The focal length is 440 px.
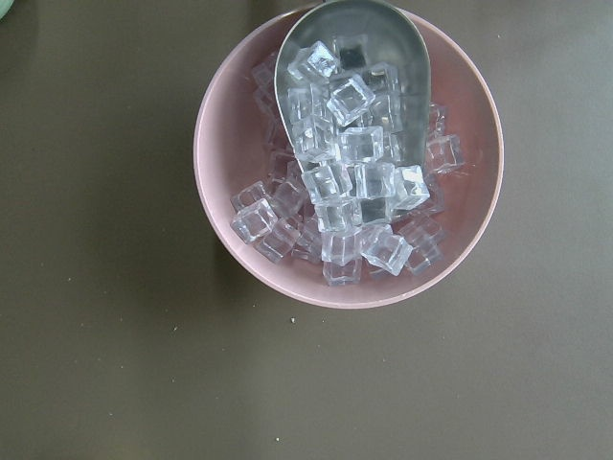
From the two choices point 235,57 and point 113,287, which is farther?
point 113,287

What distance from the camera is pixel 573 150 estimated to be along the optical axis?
1.274ft

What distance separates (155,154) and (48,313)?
0.160 meters

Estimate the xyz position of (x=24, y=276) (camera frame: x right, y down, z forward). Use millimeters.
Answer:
(-237, 40, 369)

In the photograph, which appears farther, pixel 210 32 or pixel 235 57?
pixel 210 32

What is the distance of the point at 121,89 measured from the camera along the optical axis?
377 millimetres

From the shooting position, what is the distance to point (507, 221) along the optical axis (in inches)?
15.12

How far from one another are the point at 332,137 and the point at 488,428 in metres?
0.283

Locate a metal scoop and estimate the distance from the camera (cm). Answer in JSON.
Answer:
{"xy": [378, 26], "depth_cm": 28.0}

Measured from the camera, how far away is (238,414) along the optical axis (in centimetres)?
37.1

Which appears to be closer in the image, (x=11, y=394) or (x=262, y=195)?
(x=262, y=195)

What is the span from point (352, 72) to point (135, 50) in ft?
0.669

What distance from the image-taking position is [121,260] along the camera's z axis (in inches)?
14.66

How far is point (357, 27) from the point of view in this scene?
0.926 feet

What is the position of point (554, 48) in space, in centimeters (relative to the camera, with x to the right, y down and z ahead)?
(21.8, -16.0, 39.1)

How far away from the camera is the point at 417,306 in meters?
0.379

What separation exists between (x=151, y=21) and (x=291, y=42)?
17.4 centimetres

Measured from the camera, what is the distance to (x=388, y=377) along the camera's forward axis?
0.376m
